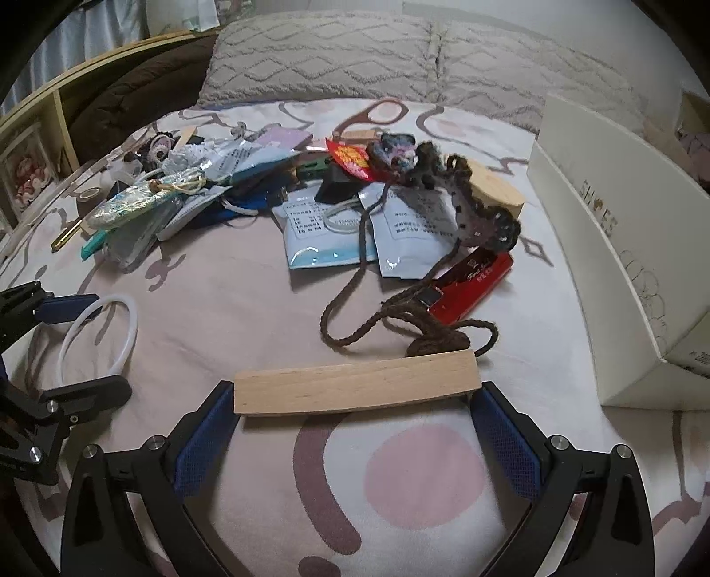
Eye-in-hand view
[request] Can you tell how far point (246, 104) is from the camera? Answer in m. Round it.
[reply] ~0.49 m
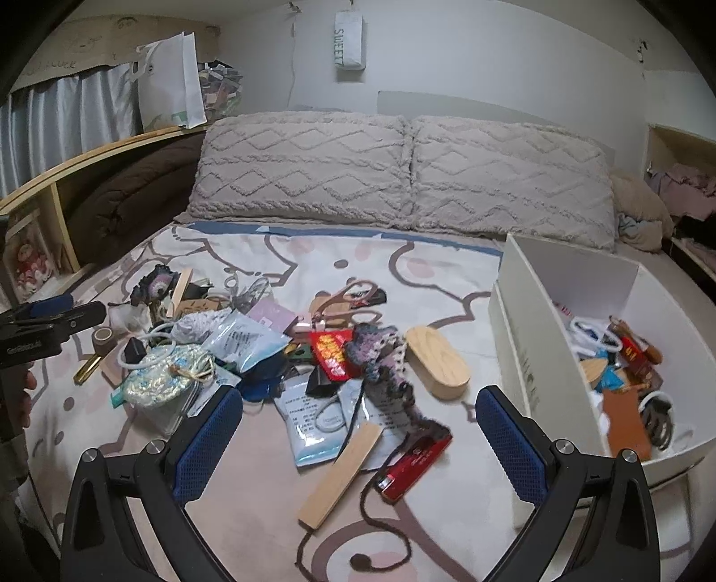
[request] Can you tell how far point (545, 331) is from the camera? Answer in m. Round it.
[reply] ~0.19 m
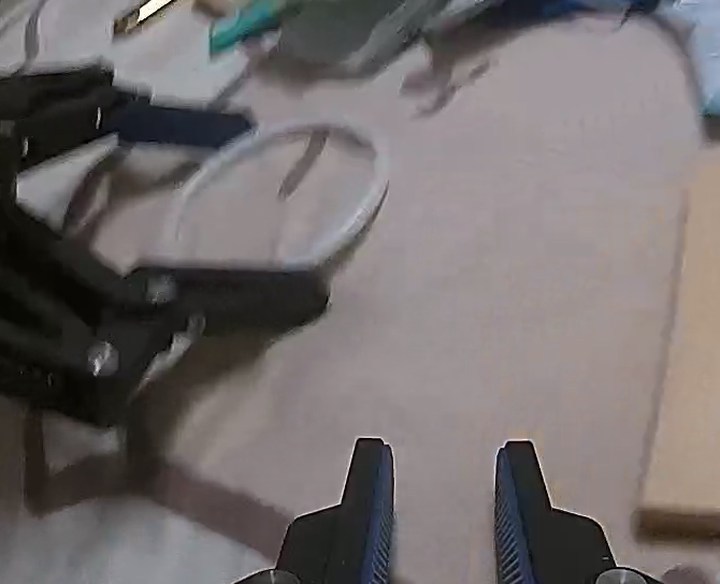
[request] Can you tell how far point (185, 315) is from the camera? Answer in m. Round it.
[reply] ~0.16 m
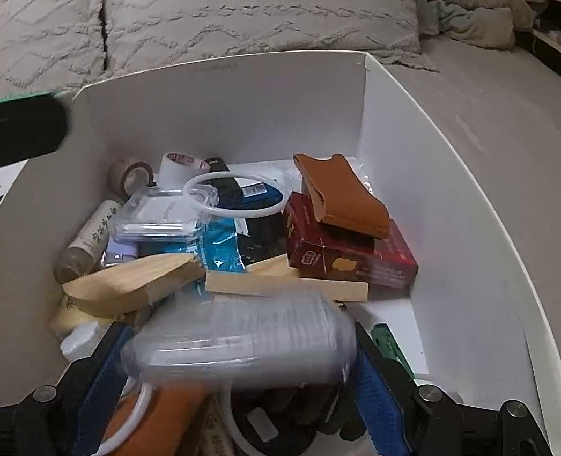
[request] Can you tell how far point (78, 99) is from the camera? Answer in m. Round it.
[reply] ~0.23 m
